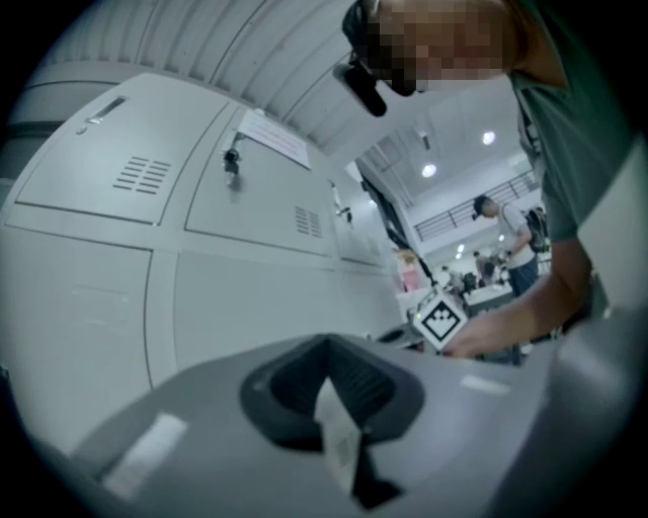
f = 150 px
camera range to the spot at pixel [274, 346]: 8.3cm
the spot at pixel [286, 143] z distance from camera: 36.6cm
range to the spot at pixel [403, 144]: 359.0cm
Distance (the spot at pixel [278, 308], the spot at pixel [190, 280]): 11.4cm
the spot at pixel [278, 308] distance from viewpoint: 19.9cm
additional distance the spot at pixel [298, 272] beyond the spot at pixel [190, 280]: 11.2cm
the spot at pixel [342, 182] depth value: 53.8cm
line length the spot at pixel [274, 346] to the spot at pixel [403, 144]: 543.7cm
